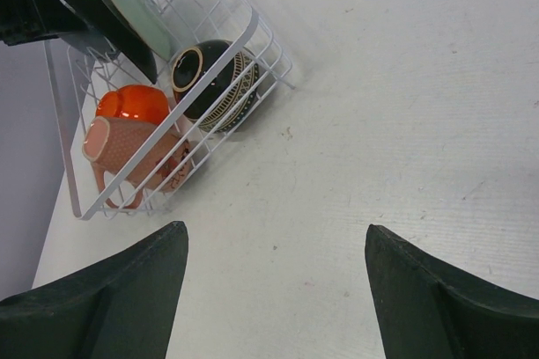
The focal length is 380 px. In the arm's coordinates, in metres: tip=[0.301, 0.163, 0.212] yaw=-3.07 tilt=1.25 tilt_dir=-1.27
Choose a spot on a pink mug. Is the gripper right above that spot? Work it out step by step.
Pink mug: at (116, 135)
Spot straight below the gripper: (426, 267)
Gap right in the picture ≈ -0.273 m
Gap up in the picture ≈ 0.145 m
Picture right, in the arm's axes = (cos(yaw), sin(yaw)) = (cos(-3.07), sin(-3.07)) = (-0.997, -0.072)
Picture up, in the arm's axes = (-sin(yaw), cos(yaw)) = (0.072, -0.997)
Move = gap right × picture right + gap up × picture up = -0.273 × (-0.997, -0.072) + 0.145 × (0.072, -0.997) = (0.283, -0.125) m
New position = tip + move = (0.301, 0.163) + (0.283, -0.125) = (0.584, 0.038) m
Length of the move = √(0.283² + (-0.125)²) = 0.309 m
Lined up (within 0.02 m)? 0.309 ≥ 0.02, so no
